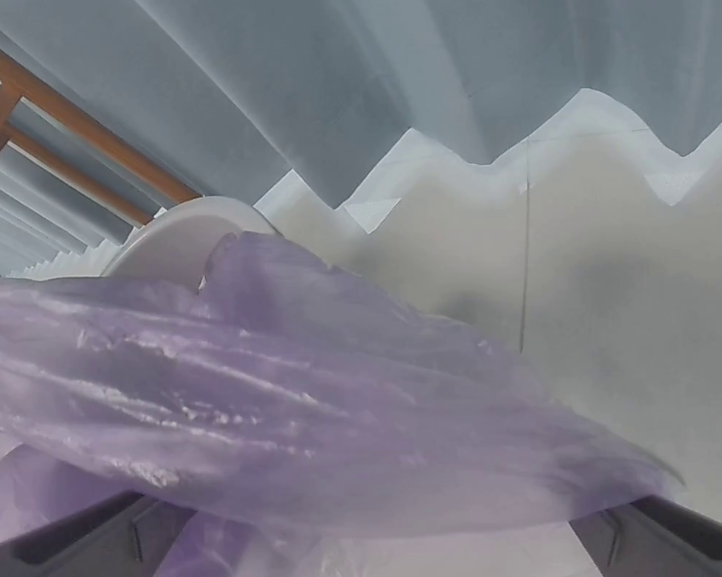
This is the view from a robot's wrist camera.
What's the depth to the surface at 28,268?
140.5 cm, roughly.
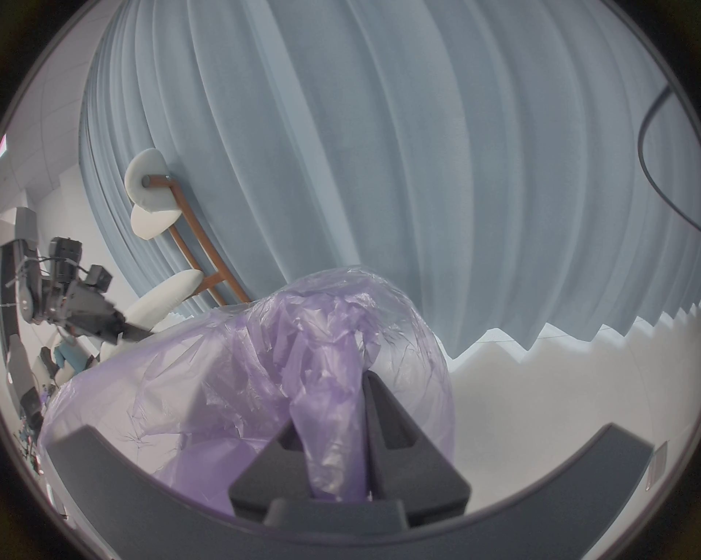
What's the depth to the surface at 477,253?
29.0 cm, roughly.
